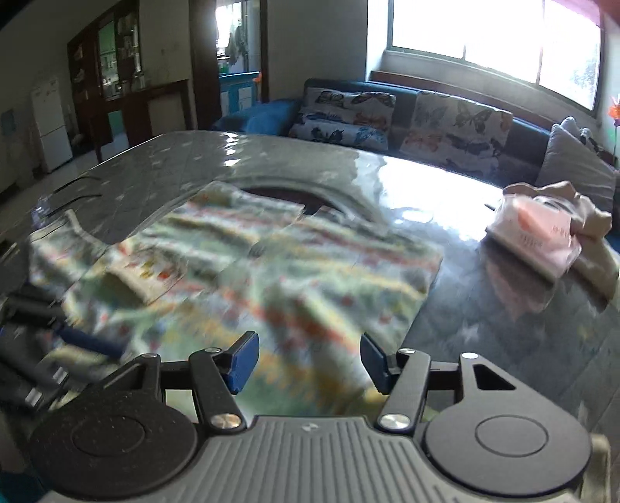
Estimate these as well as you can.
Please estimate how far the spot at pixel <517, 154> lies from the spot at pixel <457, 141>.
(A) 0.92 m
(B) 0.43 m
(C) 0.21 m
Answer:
B
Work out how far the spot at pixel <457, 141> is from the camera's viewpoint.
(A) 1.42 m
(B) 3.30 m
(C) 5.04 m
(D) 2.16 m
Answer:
A
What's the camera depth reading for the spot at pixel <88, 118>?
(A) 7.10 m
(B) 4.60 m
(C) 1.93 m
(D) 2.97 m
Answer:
D
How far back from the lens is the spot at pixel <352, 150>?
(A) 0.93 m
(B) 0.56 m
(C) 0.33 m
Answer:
B
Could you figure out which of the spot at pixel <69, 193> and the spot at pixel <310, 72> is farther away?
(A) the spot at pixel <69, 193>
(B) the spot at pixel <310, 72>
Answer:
B
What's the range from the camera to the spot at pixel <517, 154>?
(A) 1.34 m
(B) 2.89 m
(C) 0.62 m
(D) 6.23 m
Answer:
A
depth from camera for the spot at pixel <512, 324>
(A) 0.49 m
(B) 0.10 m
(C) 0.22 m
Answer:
C
